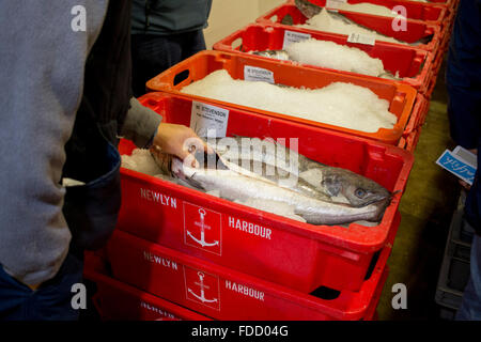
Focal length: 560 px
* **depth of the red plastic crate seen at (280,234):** 136.4 cm.
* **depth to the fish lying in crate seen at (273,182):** 157.8 cm.
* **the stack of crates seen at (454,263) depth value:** 202.8 cm.
